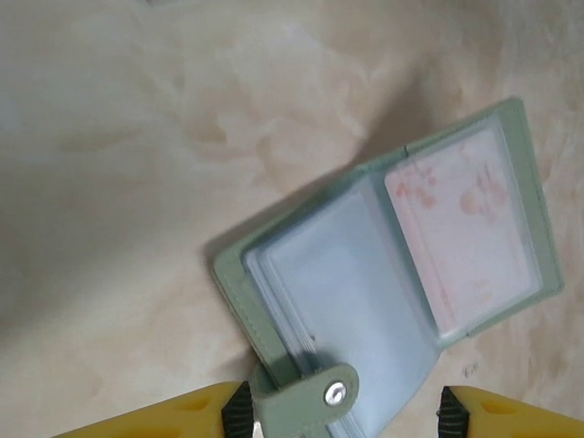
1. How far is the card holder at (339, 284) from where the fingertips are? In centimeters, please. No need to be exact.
8cm
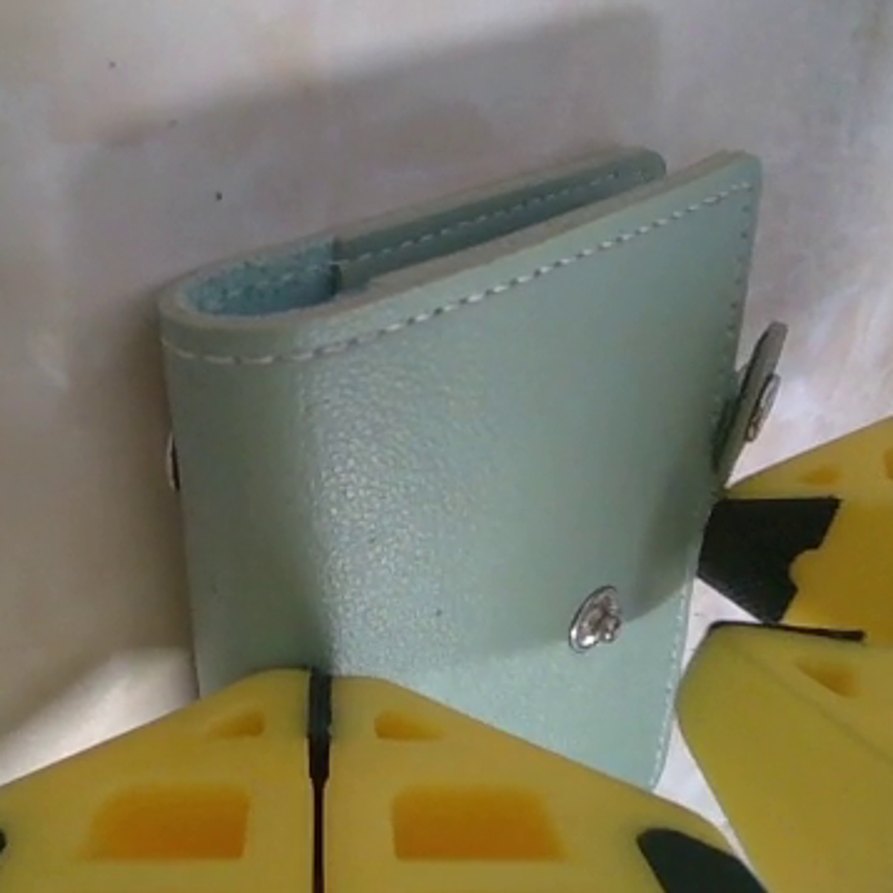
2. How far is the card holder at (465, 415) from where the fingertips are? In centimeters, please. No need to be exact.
3cm
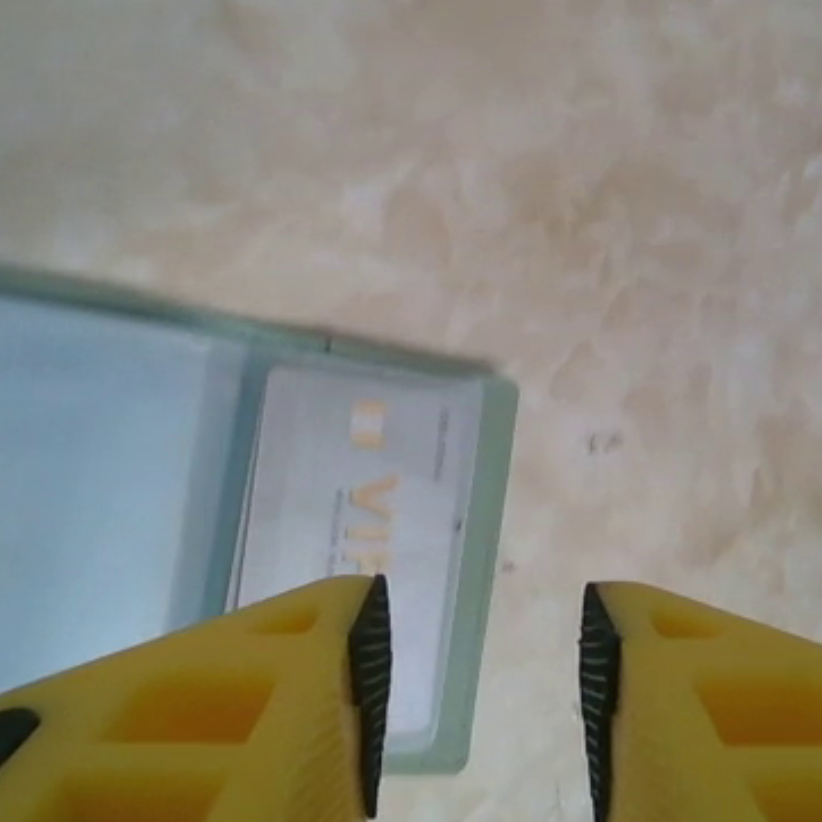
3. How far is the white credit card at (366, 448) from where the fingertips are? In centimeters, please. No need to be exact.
14cm
